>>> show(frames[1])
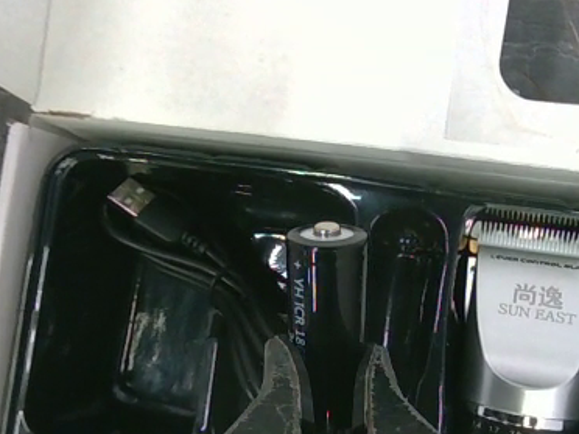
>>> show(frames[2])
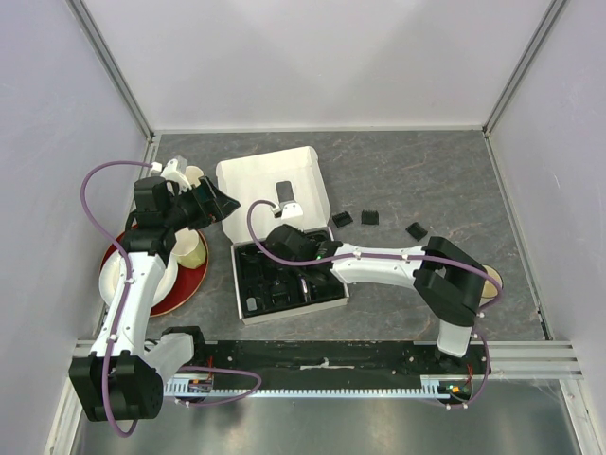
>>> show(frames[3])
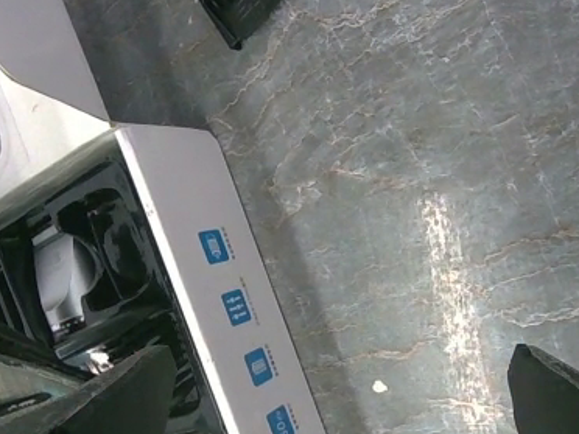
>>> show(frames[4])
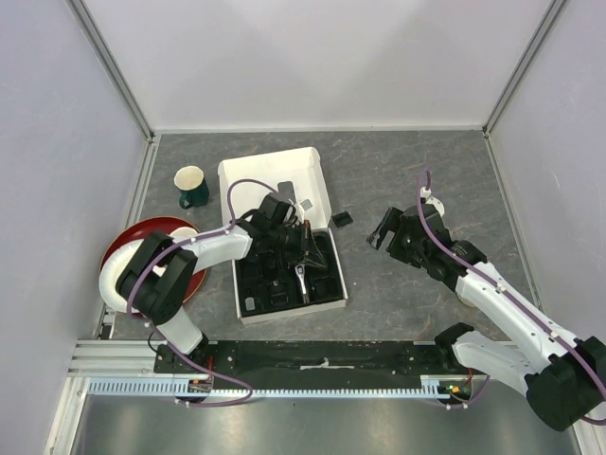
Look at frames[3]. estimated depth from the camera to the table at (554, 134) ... 22.9 centimeters.
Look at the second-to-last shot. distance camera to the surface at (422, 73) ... 25.6 centimeters.
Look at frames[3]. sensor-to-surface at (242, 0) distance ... 29.1 centimeters.
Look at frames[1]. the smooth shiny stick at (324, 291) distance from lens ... 12.9 centimeters.
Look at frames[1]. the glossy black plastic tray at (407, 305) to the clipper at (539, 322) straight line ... 3.9 centimeters.
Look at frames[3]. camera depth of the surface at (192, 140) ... 30.2 centimeters.
